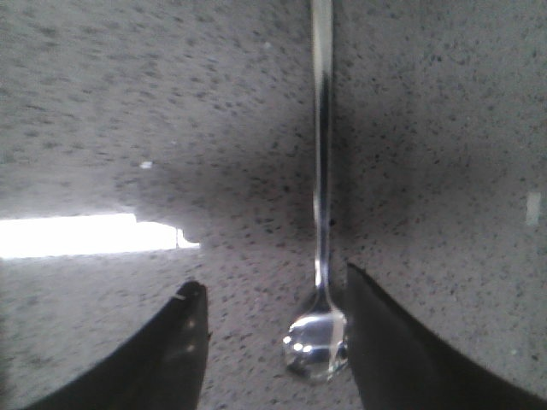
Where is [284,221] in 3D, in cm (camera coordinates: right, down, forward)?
(0.6, 1.2, 19.3)

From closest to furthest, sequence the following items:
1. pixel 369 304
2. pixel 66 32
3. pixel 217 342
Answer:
pixel 369 304, pixel 66 32, pixel 217 342

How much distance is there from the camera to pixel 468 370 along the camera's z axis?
71 mm

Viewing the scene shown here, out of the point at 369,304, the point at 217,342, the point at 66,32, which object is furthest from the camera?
the point at 217,342

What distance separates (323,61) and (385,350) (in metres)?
0.135

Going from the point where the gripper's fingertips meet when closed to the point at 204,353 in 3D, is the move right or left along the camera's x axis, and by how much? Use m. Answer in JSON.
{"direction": "left", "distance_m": 0.020}

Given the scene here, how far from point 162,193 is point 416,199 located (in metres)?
0.117

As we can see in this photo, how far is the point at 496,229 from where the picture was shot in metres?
0.205

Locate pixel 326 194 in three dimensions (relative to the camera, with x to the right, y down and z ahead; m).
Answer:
(0.025, 0.000, 0.192)

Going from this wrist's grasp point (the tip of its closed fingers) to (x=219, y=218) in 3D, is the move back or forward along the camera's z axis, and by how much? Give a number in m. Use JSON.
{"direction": "forward", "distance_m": 0.074}

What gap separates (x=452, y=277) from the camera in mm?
206

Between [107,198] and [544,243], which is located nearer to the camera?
[107,198]

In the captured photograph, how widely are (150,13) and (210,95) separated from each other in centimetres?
4.0

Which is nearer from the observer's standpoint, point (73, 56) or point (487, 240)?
point (73, 56)

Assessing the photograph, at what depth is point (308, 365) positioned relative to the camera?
206 millimetres

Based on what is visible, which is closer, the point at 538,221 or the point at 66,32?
the point at 66,32

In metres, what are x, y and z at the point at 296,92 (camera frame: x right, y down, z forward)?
(0.011, -0.045, 0.185)

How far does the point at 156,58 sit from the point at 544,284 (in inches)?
8.41

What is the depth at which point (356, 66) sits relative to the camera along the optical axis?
18.6 centimetres

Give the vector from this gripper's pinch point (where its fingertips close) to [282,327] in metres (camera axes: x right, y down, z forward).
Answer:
(0.003, 0.031, 0.085)

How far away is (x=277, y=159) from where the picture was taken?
0.620ft

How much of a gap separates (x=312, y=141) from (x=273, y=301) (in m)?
0.077

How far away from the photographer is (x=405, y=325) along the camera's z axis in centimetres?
8.6

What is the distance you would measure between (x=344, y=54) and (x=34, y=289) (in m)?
0.171

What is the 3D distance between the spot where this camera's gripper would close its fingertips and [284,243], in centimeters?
7.9

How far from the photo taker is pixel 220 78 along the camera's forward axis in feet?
0.595

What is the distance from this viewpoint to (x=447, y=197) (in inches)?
7.86
